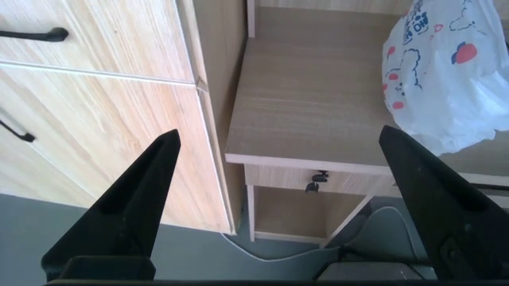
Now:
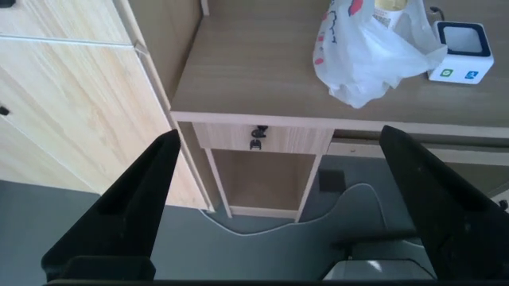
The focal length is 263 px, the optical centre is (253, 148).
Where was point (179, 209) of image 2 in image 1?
[200, 232]
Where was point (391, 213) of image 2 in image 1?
[420, 240]
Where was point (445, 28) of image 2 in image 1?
out of view
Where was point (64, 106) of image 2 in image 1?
[98, 136]
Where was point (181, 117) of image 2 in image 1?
[234, 158]
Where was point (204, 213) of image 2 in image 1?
[226, 237]
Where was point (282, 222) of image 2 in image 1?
[307, 248]
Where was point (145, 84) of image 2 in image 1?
[198, 122]
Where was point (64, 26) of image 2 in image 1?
[119, 61]
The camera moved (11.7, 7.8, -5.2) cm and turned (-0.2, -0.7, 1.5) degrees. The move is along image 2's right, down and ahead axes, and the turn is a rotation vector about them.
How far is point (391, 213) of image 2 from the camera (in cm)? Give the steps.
In image 1: (420, 240)
Lens distortion: small
With the camera's turn undone = (420, 240) rotated by (0.2, 0.7, -1.5) degrees = (427, 235)
Shift in x = 427 − 391 = 36 px
Pixels from centre = 427 − 253 = 174 px
Depth = (focal length × move right − pixels from centre × move ahead) ÷ shift = (263 × 11.7 − 174 × (-5.2)) ÷ 36 = (3077.1 − (-904.8)) ÷ 36 = 3981.9 ÷ 36 = 110.6 cm
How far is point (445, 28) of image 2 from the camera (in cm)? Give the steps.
In image 1: out of view, so can't triangulate
Depth by eye ≈ 51.8 cm
